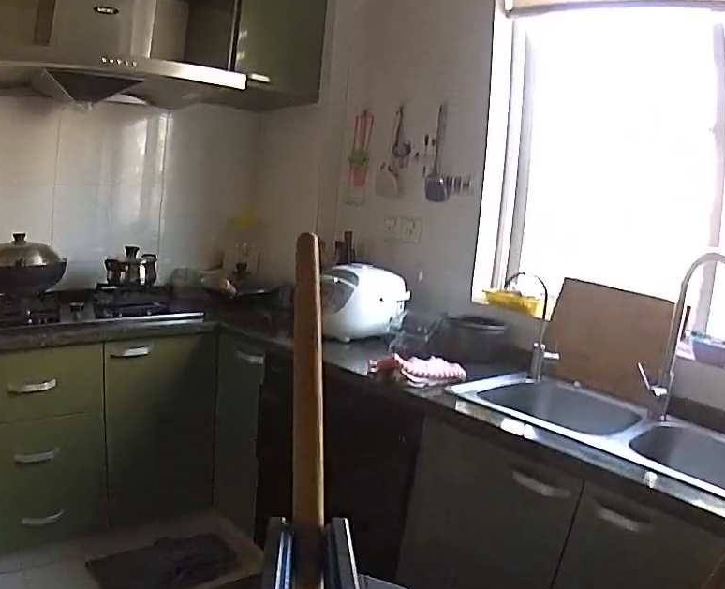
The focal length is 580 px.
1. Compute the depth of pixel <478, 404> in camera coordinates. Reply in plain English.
In camera coordinates, pixel <478, 404> has a depth of 1.197 meters.
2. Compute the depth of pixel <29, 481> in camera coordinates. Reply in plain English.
In camera coordinates, pixel <29, 481> has a depth of 1.465 meters.
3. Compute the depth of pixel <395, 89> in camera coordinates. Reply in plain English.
In camera coordinates, pixel <395, 89> has a depth of 2.035 meters.
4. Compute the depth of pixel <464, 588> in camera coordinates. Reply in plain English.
In camera coordinates, pixel <464, 588> has a depth of 1.133 meters.
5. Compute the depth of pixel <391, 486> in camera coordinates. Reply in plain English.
In camera coordinates, pixel <391, 486> has a depth of 1.296 meters.
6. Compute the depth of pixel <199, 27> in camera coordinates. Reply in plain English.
In camera coordinates, pixel <199, 27> has a depth of 2.086 meters.
